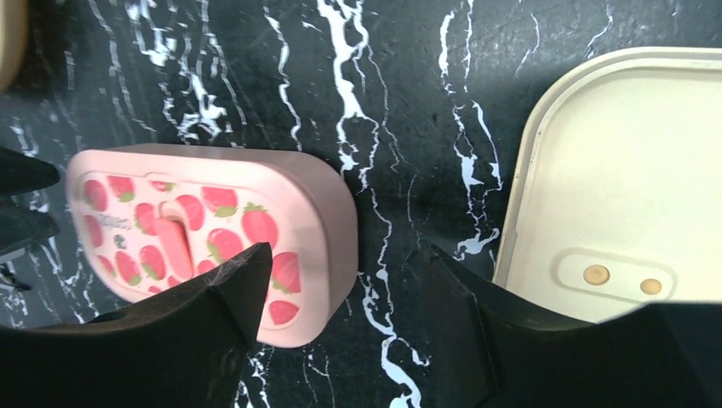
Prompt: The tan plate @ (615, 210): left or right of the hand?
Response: Right.

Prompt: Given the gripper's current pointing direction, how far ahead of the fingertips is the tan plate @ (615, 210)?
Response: About 15 millimeters.

